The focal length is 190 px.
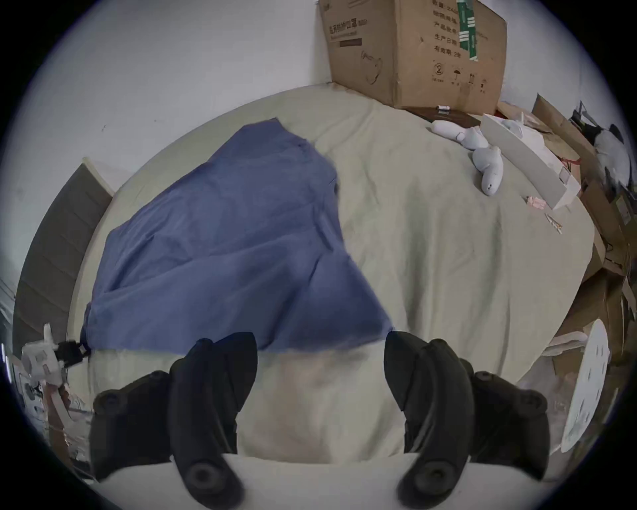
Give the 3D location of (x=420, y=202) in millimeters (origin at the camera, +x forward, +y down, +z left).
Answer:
(210, -66, -128)

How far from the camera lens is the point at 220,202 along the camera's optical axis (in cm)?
25.7

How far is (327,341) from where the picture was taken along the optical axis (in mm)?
148

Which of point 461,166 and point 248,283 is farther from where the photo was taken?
point 461,166

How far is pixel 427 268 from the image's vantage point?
167 mm

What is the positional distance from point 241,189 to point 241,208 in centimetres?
4.5

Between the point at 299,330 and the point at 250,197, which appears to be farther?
the point at 250,197

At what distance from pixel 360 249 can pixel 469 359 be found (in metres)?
0.155

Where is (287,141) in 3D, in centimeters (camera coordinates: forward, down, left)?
(32.1, -22.1, 5.9)

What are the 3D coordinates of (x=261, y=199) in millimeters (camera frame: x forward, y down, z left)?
(241, -76, 77)

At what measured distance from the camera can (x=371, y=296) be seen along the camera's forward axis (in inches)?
6.28

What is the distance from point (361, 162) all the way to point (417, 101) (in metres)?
0.395

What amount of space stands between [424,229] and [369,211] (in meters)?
0.068

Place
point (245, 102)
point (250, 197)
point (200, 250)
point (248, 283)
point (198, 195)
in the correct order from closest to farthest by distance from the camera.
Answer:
1. point (248, 283)
2. point (200, 250)
3. point (250, 197)
4. point (198, 195)
5. point (245, 102)

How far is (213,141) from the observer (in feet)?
1.493

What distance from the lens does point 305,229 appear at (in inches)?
8.14

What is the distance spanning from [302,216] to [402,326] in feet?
0.520

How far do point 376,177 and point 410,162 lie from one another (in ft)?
0.248

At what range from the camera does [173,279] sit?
0.646 ft

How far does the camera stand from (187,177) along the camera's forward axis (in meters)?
0.326

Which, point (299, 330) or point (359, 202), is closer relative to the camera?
point (299, 330)

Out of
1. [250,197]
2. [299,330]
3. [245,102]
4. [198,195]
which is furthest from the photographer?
[245,102]

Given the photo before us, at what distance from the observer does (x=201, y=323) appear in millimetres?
165
